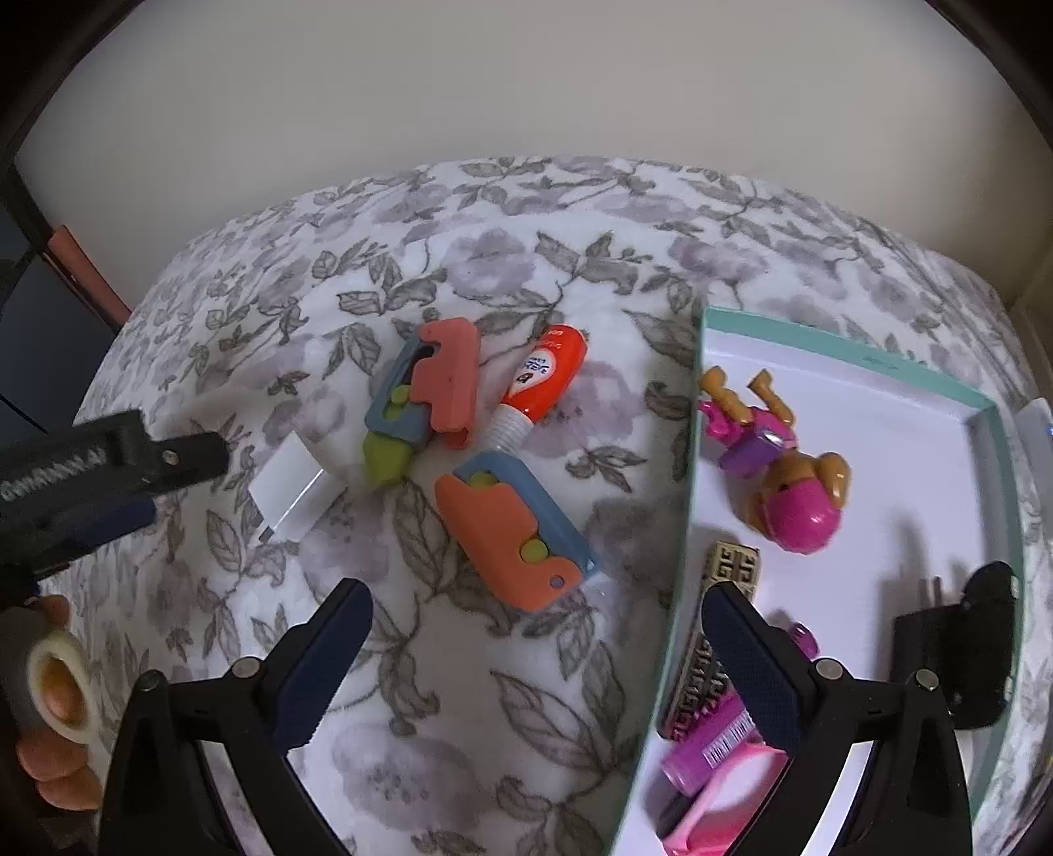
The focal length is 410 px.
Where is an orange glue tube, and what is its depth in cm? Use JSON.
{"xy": [550, 367], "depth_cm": 18.5}
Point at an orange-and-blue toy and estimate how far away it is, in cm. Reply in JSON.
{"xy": [520, 542], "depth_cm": 15.4}
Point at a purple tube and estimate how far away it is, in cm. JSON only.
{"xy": [715, 735], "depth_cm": 10.5}
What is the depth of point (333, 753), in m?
0.141
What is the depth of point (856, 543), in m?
0.145
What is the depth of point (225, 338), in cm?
28.0
